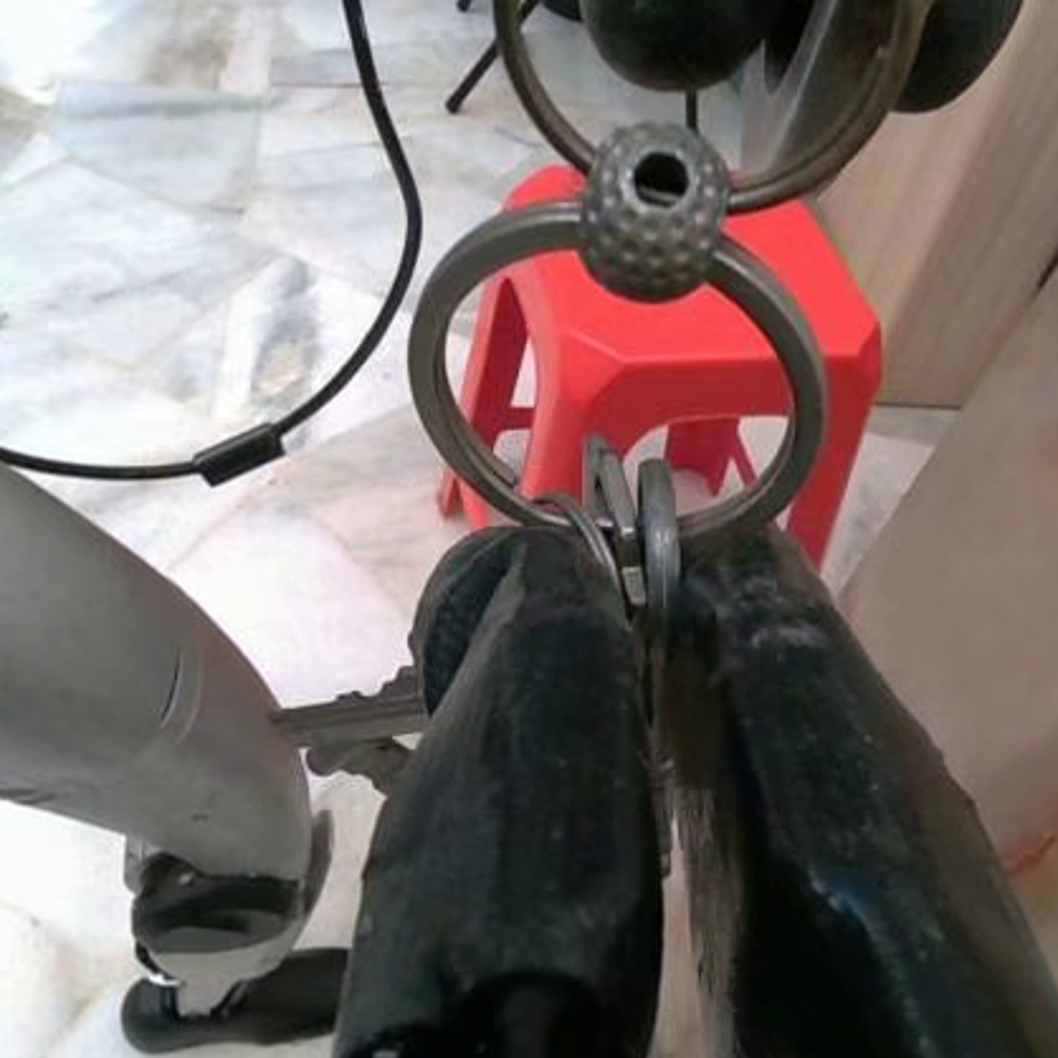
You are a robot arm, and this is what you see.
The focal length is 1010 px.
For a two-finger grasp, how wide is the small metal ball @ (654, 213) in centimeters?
That'd be about 1.0 cm.

